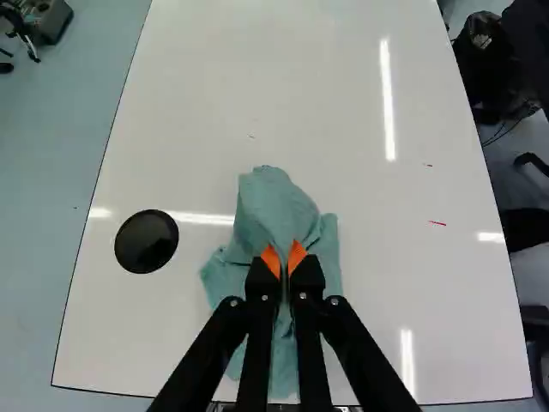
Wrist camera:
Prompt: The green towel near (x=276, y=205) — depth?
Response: About 0.185 m from the camera.

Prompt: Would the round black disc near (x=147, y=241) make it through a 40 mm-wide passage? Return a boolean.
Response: False

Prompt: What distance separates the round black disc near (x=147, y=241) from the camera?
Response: I'd say 0.276 m.

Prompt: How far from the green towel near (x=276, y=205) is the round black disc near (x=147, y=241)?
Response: Straight line: 0.206 m.

